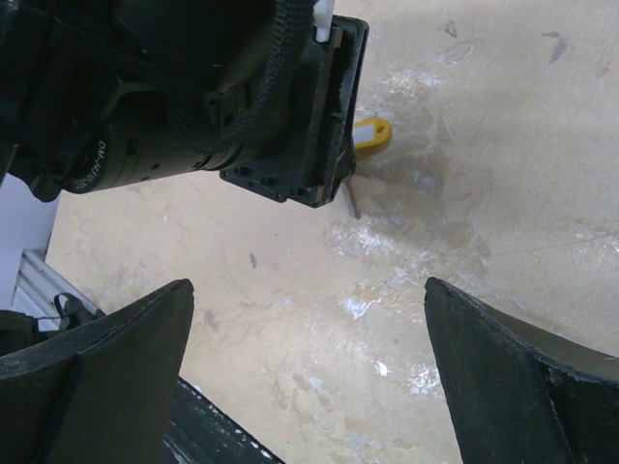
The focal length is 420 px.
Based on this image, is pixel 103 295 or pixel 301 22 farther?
pixel 103 295

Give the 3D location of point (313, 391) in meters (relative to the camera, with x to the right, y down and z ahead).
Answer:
(0.003, 0.124, 0.322)

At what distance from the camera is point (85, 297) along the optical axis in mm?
560

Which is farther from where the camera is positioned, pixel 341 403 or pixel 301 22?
pixel 341 403

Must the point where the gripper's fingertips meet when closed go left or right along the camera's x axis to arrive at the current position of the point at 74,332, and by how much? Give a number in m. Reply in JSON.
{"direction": "left", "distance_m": 0.052}

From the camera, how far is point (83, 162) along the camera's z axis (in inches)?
5.49

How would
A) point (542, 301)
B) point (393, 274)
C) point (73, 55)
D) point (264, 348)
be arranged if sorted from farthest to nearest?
point (264, 348) → point (393, 274) → point (542, 301) → point (73, 55)

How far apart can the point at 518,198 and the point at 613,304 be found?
75 mm

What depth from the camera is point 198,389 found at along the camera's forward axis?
0.402m

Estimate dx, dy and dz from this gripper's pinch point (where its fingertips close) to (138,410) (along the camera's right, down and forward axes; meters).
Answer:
(-0.040, 0.016, -0.046)

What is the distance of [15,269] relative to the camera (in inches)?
27.13

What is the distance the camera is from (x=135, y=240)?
499 mm

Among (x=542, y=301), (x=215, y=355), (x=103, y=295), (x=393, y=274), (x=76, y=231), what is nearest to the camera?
(x=542, y=301)

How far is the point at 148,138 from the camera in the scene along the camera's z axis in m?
0.144

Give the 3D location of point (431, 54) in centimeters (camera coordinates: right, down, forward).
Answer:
(8.6, -12.4, 29.5)

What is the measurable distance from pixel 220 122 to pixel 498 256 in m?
0.186

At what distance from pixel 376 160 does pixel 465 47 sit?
9.5cm

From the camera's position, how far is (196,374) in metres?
0.405

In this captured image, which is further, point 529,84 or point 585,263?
point 529,84

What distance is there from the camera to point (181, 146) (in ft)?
0.520

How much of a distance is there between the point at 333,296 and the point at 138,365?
0.748 feet

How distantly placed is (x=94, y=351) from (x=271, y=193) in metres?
0.163

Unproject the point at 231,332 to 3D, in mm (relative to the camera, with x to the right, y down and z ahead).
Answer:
(-71, 92, 383)

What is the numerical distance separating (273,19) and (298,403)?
287 millimetres

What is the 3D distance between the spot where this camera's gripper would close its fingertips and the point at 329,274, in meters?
0.179

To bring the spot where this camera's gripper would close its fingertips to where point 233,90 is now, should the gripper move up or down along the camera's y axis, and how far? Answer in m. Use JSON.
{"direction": "up", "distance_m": 0.075}

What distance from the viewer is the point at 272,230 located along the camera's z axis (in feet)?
1.205
